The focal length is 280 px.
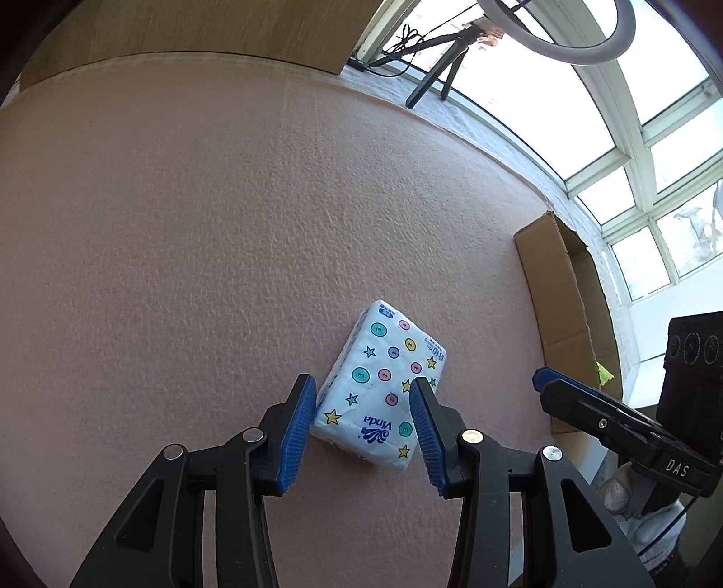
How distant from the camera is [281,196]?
17.0 cm

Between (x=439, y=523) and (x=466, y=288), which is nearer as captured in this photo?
(x=439, y=523)

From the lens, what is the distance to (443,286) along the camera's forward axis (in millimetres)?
214

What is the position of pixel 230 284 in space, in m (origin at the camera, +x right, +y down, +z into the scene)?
(-0.071, -0.013, 0.136)

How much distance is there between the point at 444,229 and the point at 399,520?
9.27 inches

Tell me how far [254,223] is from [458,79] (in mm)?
598

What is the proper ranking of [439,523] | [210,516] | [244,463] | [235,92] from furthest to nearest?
[235,92] → [439,523] → [210,516] → [244,463]

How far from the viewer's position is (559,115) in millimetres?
498

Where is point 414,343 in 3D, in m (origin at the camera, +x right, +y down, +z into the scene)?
(0.026, 0.018, 0.142)

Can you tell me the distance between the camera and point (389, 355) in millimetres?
132

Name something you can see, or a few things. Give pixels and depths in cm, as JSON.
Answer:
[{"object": "tissue pack", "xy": [384, 388], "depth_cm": 12.4}]

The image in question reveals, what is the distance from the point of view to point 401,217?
21.8 cm

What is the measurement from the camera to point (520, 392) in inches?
8.80

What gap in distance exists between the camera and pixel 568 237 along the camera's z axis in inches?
12.51

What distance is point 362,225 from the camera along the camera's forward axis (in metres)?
0.195

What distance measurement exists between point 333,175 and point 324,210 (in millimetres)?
40

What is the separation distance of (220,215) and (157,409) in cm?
11.3

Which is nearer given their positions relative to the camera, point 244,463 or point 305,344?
point 244,463
